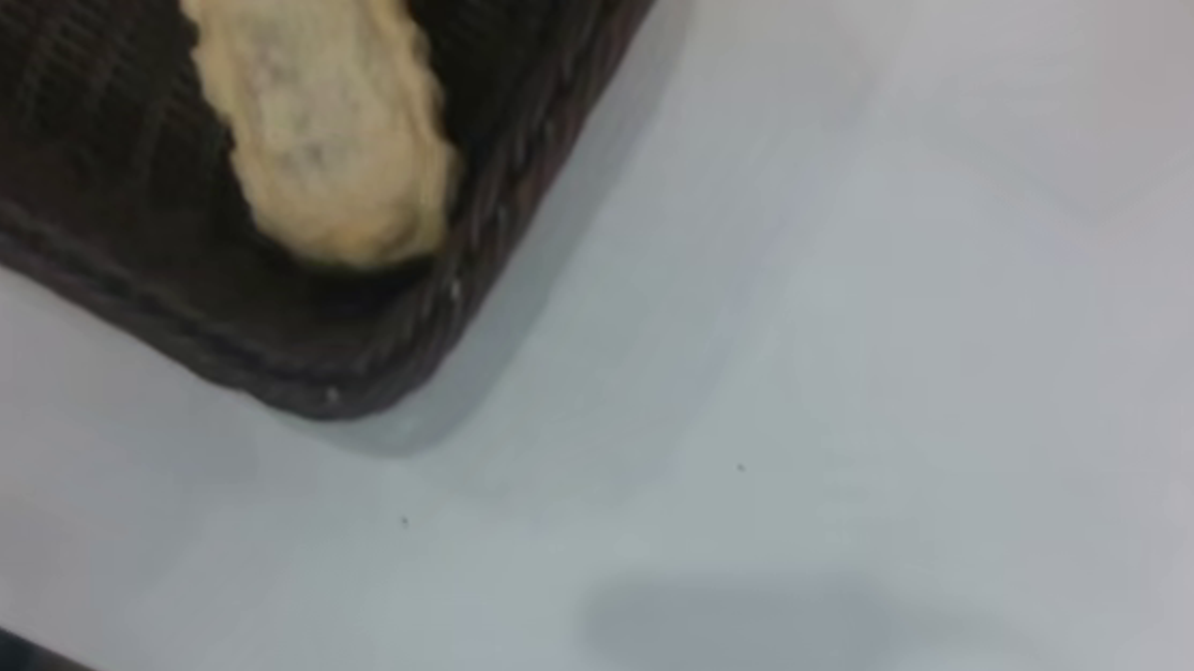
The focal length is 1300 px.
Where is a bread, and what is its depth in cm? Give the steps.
Location: (322, 86)
Edge pixels: (236, 140), (438, 91)
Size in the image = √((438 - 236)² + (140 - 91)²) = 208 px
Actual size ≈ 5.9 cm
Depth = focal length · actual size / size in the image = 1300 · 5.9 / 208 = 36.9 cm
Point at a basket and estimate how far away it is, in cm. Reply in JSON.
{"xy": [41, 125], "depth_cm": 41.0}
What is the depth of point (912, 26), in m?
0.43
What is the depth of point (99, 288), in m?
0.33
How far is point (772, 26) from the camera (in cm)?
42.7
